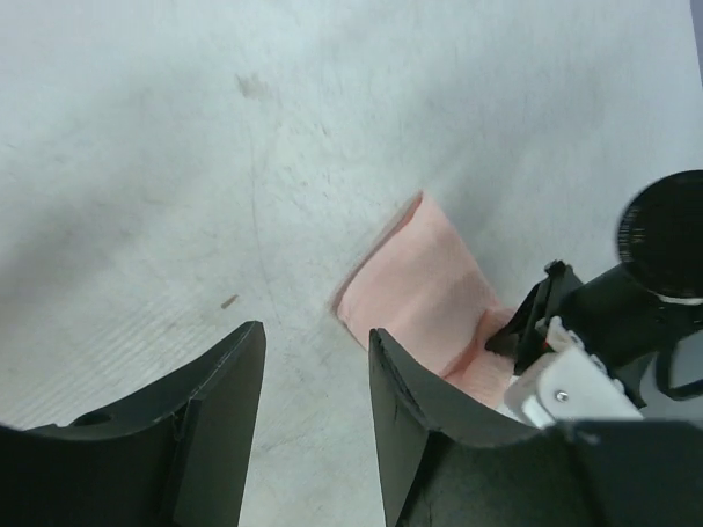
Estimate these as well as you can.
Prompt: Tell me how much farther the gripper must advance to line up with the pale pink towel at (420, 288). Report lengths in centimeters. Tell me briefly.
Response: Roughly 14.7 centimeters ahead of the tips.

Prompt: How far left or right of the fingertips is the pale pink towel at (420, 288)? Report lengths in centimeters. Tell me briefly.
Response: Probably 7.5 centimeters right.

